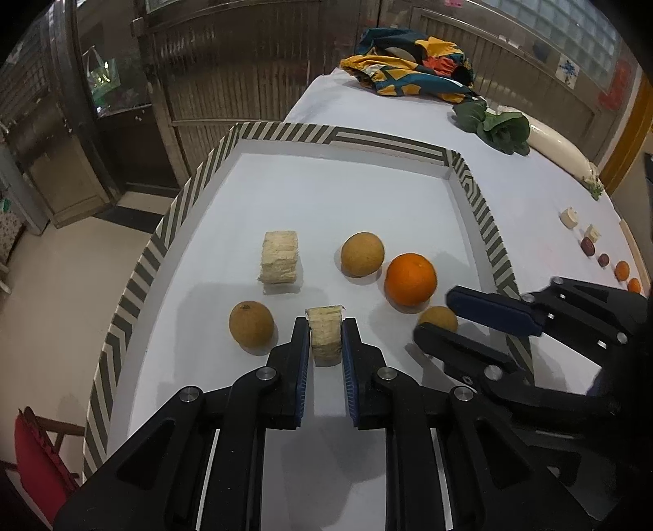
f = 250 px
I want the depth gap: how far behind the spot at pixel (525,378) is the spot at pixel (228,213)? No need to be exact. 12 cm
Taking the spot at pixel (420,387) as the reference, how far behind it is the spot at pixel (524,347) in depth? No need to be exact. 3 cm
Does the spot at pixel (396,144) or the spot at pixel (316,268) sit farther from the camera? the spot at pixel (396,144)
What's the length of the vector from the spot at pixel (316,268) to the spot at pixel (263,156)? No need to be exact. 14 cm
